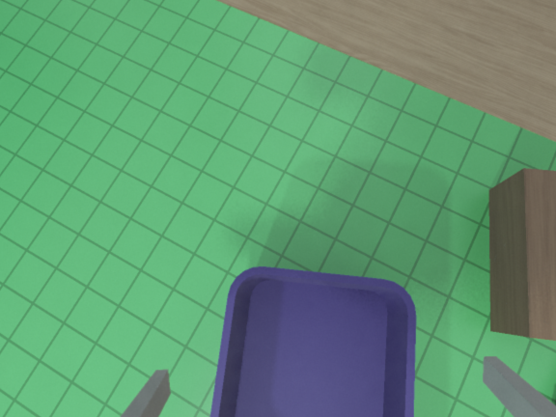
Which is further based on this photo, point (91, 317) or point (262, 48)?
point (262, 48)

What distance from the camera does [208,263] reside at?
26.2 centimetres

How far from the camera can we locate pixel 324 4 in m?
1.339

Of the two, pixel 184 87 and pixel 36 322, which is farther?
pixel 184 87

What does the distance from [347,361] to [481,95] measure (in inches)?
49.19

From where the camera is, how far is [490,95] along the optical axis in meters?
1.192

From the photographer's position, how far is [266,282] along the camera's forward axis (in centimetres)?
25.2

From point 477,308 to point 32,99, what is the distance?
38.3 centimetres

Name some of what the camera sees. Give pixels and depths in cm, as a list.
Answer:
- bin [315, 362]: 23.6 cm
- block [544, 256]: 20.0 cm

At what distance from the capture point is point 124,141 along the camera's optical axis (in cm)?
29.3

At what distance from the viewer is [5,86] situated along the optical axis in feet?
1.037

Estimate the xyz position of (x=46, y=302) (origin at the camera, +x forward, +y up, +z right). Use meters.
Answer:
(0.265, -0.068, -0.167)

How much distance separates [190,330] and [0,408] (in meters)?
0.138

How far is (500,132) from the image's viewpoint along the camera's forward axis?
10.56 inches

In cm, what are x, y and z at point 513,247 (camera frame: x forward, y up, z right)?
(21.7, -2.4, 14.5)

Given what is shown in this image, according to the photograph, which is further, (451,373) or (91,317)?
(91,317)

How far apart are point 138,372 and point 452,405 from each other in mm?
209

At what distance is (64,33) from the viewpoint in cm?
32.5
